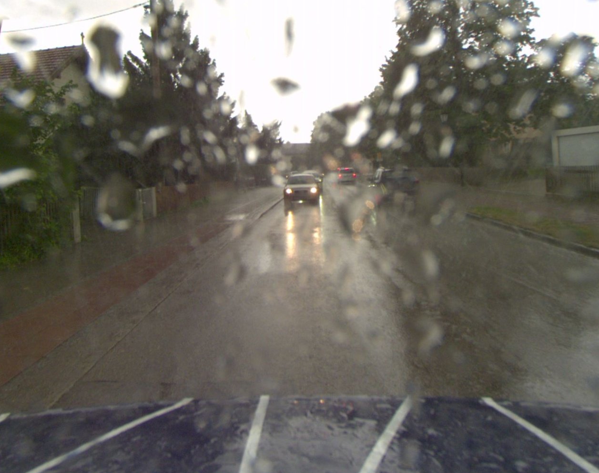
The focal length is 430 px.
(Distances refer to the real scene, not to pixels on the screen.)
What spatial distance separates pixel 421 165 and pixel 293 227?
2595 cm

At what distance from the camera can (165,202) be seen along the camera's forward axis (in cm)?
1566

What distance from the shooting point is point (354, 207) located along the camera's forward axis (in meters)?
18.4

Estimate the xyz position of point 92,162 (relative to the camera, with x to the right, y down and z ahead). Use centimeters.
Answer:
(-668, -236, 1324)

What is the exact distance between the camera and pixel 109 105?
1317cm

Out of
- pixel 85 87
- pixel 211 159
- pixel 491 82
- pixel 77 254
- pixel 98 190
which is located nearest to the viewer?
pixel 77 254

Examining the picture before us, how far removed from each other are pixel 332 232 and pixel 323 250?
220 cm

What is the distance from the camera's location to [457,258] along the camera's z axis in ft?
26.8

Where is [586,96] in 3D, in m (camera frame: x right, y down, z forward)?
(16.25, -8.05, 25.29)

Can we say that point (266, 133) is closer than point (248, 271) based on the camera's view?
No

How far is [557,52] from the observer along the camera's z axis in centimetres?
2407

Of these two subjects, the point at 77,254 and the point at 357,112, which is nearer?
the point at 77,254

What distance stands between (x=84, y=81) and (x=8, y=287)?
52.1 ft

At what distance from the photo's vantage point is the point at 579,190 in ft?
47.8

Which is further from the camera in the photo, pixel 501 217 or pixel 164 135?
pixel 164 135

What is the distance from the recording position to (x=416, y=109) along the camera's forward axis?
94.2 ft

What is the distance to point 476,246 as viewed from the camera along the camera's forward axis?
9122mm

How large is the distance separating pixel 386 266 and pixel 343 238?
318 centimetres

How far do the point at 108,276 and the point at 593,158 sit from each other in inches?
931

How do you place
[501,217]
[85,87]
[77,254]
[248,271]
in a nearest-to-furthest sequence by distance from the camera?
[248,271] < [77,254] < [501,217] < [85,87]

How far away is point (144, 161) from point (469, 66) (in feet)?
79.5

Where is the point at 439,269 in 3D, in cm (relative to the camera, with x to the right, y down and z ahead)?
(223, 49, 739)

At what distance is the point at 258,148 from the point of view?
5281cm
